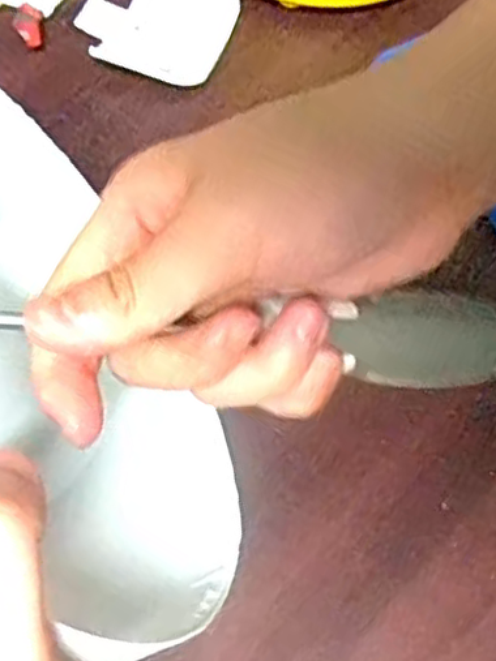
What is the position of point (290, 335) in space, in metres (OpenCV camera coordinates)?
(0.011, 0.001, 0.216)

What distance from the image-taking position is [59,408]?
201 mm

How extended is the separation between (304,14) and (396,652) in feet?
1.11

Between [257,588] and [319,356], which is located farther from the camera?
[257,588]

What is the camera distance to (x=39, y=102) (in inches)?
16.83

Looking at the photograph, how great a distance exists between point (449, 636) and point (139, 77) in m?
0.30

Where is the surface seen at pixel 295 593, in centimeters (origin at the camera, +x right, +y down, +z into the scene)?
(1.7, 9.6, 29.9)

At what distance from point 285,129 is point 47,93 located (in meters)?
0.27

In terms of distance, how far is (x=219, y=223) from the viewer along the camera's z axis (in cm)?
19.3

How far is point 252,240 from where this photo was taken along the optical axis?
0.632 feet

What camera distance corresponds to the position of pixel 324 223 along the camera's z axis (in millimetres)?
196

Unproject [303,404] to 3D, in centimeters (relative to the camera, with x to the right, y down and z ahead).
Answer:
(1.6, 2.1, 23.0)

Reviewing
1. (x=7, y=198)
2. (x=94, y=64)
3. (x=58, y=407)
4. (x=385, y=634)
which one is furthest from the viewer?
(x=94, y=64)

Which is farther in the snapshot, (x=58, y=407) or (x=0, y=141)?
(x=0, y=141)

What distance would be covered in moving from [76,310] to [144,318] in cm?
1.7

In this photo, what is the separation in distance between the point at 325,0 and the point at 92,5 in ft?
0.42

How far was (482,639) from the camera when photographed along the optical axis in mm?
290

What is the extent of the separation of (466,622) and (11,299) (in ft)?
0.67

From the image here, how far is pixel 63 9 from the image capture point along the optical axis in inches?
18.15

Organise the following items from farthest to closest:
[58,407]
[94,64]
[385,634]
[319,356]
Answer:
[94,64]
[385,634]
[319,356]
[58,407]

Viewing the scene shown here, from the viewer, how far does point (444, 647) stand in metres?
0.29

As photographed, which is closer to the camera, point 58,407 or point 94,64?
point 58,407

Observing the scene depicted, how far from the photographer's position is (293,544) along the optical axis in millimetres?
309
